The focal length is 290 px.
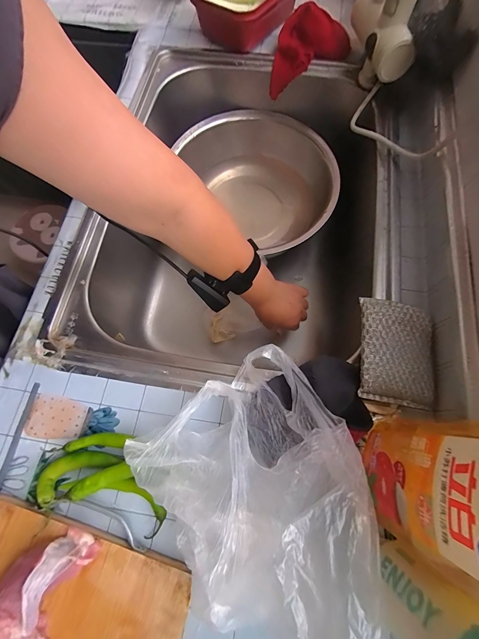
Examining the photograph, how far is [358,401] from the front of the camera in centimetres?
31.9

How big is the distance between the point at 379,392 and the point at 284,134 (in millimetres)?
558

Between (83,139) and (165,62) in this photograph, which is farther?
(165,62)

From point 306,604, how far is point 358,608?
0.128 feet

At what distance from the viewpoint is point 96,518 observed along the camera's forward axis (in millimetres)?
311

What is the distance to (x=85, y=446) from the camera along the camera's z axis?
1.057ft

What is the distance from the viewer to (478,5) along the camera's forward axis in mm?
412

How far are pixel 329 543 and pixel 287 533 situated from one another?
3.2 centimetres

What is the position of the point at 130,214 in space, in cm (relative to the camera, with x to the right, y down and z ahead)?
(-10.4, -10.0, 27.3)

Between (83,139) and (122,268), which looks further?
(122,268)

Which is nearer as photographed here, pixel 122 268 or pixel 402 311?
pixel 402 311

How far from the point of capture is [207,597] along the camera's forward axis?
22.7 centimetres

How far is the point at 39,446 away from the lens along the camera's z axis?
1.096 ft

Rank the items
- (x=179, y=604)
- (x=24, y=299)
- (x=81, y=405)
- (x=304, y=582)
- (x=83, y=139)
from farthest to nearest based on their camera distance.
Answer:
1. (x=24, y=299)
2. (x=81, y=405)
3. (x=179, y=604)
4. (x=304, y=582)
5. (x=83, y=139)

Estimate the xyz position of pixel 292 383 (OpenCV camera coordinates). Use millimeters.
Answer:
(61, 73, 327)

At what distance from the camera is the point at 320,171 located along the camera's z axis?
58.1cm

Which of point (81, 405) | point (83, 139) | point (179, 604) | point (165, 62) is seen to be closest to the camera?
point (83, 139)

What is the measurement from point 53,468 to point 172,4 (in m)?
0.872

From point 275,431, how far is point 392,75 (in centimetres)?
56.7

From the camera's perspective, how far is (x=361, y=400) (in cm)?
32.2

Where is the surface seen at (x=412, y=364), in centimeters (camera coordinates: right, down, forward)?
(20.1, 5.2, 33.2)

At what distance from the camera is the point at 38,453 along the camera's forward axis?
33.3 cm

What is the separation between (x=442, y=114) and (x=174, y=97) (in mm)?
479
